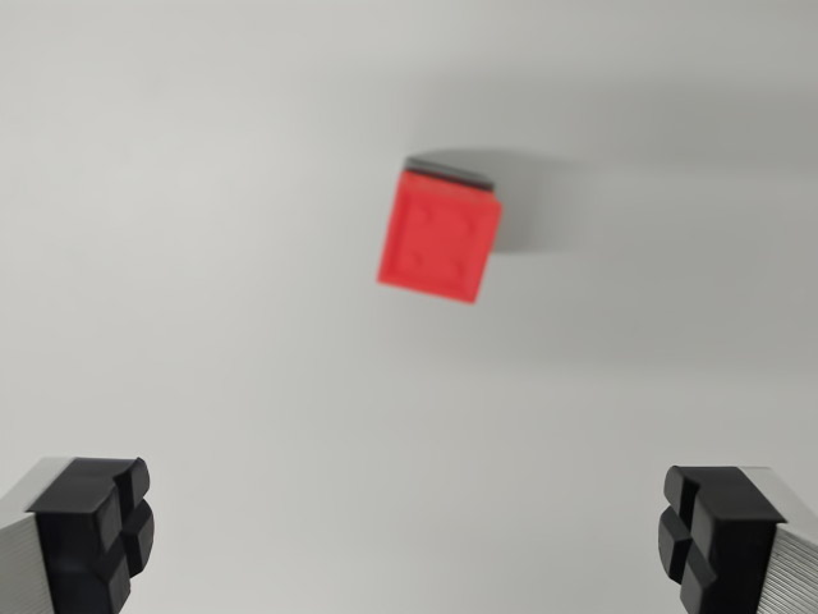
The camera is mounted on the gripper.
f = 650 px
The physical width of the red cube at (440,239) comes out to 5.5 centimeters.
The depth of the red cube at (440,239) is 33.4 centimeters.
